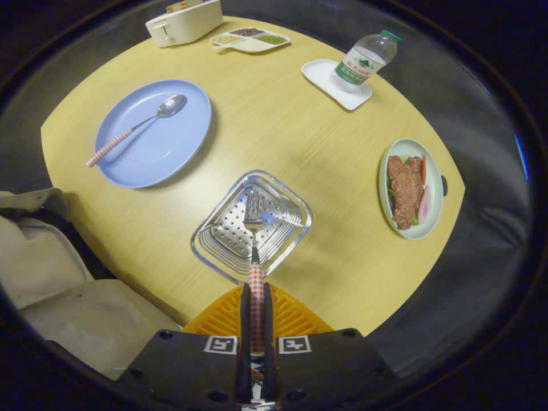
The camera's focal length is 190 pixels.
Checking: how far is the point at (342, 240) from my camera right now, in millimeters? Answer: Around 277 mm.
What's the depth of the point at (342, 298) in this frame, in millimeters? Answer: Around 282 mm.
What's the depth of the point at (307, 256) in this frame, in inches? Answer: Around 10.6 in.
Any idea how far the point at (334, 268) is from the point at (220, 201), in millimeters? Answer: Around 215 mm.
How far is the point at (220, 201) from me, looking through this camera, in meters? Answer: Around 0.248 m.
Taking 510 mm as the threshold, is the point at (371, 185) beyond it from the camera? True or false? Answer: False.
